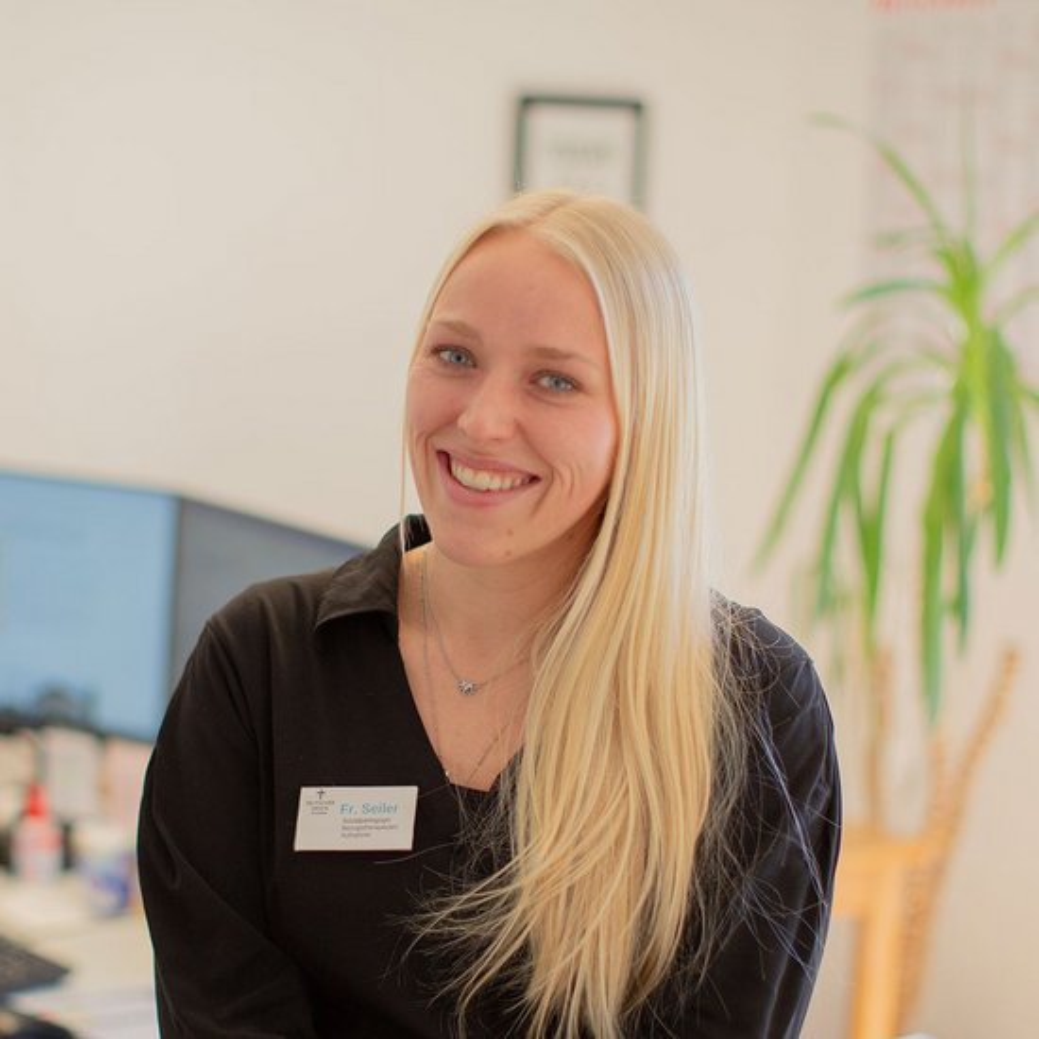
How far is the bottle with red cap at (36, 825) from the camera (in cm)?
268.2
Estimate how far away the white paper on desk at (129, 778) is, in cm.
274.0
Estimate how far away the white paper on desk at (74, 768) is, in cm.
279.1
